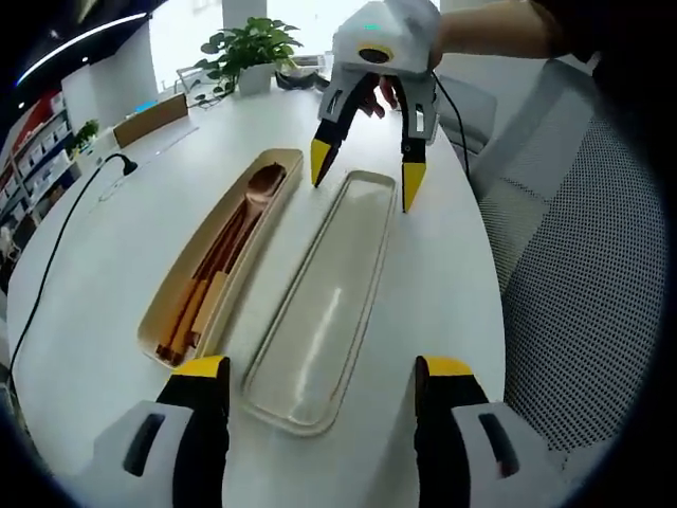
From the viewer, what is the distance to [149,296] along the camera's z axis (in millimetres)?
138

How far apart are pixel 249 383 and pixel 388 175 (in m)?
0.249

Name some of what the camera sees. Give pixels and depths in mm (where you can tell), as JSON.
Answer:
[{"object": "grey mesh chair", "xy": [571, 286]}, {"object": "potted green plant", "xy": [254, 48]}, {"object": "brown wooden spoon", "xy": [259, 191], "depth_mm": 191}, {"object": "white round table", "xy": [106, 275]}, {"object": "beige oblong cutlery case", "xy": [180, 323], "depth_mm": 118}, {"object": "long translucent plastic lid", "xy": [323, 302], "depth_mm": 144}]

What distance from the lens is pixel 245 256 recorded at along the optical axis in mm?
146

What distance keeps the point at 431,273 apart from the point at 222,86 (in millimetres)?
876

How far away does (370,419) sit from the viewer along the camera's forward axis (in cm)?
9.8

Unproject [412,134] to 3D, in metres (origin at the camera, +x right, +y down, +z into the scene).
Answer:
(0.071, -0.106, 0.164)

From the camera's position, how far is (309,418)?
0.320 feet

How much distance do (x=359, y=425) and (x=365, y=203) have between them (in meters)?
0.184

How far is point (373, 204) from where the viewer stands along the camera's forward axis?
0.210 metres

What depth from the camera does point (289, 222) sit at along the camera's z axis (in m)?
0.191

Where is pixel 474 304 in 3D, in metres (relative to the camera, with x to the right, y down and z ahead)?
(0.110, 0.036, 0.143)

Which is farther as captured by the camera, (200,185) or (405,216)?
(200,185)

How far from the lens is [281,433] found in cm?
9.1

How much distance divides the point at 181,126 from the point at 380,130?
56.1cm

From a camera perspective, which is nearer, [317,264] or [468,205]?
[317,264]

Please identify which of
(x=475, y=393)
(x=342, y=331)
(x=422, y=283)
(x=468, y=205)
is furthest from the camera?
(x=468, y=205)

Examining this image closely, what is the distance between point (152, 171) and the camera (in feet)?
0.924
